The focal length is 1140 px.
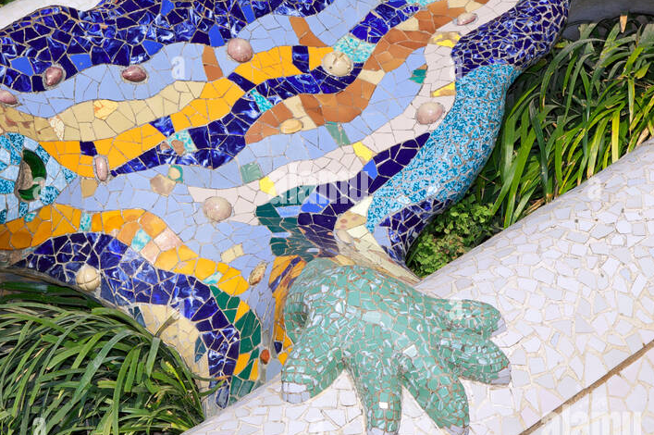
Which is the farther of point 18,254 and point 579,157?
point 579,157

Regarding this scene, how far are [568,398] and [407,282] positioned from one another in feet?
2.37

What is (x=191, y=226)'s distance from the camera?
146 inches

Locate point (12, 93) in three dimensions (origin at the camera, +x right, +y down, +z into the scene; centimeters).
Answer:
(-100, -39, 363)

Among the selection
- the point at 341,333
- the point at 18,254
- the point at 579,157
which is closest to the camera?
the point at 341,333

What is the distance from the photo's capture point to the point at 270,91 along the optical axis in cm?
402

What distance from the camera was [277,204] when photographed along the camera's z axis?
385 cm

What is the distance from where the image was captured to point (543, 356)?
3.00 metres

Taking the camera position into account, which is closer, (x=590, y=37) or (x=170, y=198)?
(x=170, y=198)

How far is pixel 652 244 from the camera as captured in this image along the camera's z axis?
3.21 metres

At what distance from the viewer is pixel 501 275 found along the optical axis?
124 inches

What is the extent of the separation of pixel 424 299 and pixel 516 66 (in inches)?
58.5

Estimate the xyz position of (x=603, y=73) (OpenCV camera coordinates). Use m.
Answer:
(1.12, -0.58, 4.63)

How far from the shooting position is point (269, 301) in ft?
11.8

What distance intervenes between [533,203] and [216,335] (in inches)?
57.2

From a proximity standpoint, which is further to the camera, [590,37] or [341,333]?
[590,37]

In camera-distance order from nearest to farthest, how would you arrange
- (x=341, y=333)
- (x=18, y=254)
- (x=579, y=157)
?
1. (x=341, y=333)
2. (x=18, y=254)
3. (x=579, y=157)

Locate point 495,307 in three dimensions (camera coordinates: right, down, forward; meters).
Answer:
(0.45, 0.24, 3.06)

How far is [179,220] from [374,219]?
67 centimetres

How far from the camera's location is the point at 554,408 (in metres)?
2.96

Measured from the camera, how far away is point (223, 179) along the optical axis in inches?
151

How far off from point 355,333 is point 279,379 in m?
0.24

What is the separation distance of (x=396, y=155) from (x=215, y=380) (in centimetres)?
104
